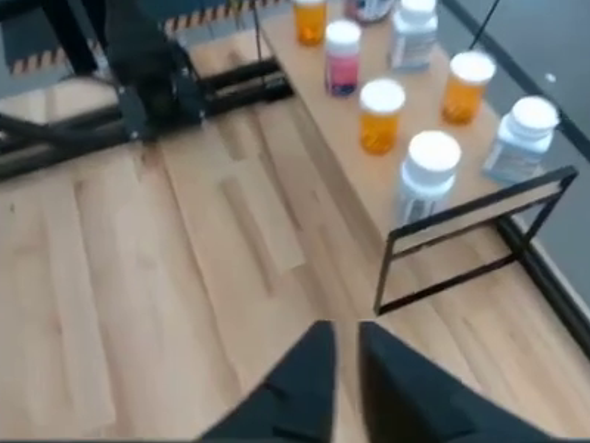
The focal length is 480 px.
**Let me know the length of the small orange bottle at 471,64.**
around 7.5 centimeters

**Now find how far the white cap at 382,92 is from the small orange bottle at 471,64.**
I'd say 10.4 centimeters.

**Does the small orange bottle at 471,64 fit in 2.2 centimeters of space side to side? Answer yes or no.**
No

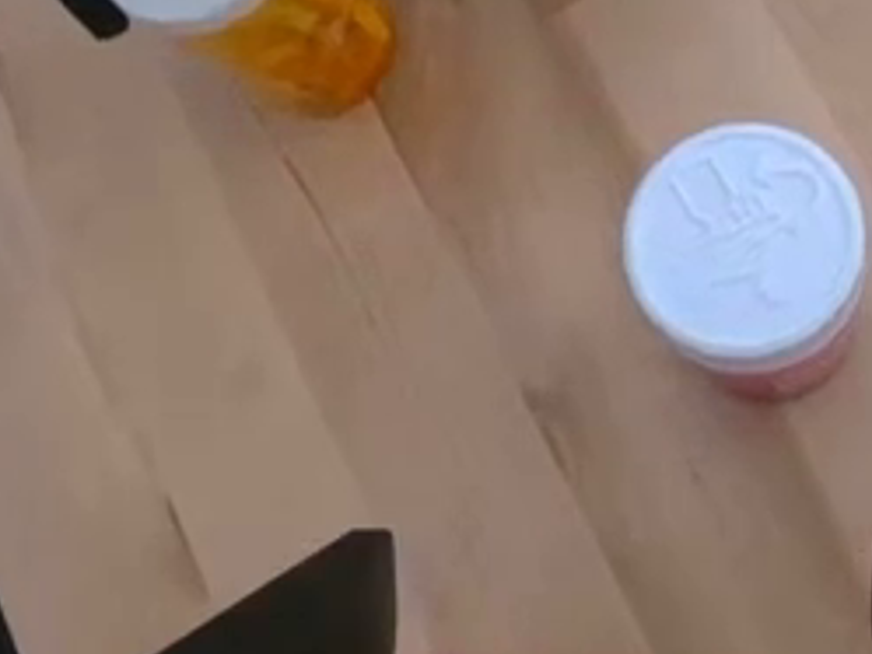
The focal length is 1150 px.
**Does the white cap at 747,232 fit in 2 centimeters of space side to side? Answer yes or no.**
No

